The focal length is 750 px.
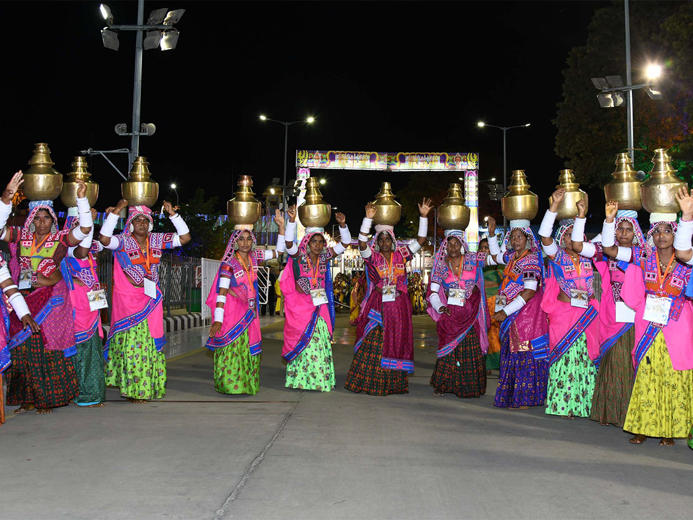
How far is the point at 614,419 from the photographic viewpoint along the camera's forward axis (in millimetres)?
6676

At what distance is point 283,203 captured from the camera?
34.1 meters

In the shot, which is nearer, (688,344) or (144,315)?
(688,344)

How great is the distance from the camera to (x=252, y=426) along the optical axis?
6.55 meters

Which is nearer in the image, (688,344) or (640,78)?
(688,344)

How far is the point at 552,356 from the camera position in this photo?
7.30 metres

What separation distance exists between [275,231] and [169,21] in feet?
104

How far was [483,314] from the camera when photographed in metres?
8.52

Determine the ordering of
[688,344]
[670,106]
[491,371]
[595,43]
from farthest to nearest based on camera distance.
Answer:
[595,43], [670,106], [491,371], [688,344]

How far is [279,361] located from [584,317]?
18.7 feet

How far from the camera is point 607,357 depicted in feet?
22.2

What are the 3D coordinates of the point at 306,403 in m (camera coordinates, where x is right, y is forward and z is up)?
(-0.41, 7.82, -1.49)

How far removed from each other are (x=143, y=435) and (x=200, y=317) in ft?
46.2

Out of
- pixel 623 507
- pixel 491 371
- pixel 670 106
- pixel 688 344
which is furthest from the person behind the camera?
pixel 670 106

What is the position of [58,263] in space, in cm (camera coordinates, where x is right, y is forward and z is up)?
(-278, 726, -3)

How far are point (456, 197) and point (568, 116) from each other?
18.4m

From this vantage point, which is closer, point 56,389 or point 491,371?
point 56,389

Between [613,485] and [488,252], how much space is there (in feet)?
15.2

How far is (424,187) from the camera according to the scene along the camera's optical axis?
2235 inches

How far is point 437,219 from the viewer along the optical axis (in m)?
9.26

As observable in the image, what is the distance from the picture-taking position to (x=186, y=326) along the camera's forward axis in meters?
18.4

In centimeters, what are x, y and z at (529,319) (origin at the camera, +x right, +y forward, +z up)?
(186, 768, -61)

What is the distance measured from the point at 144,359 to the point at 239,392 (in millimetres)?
1120
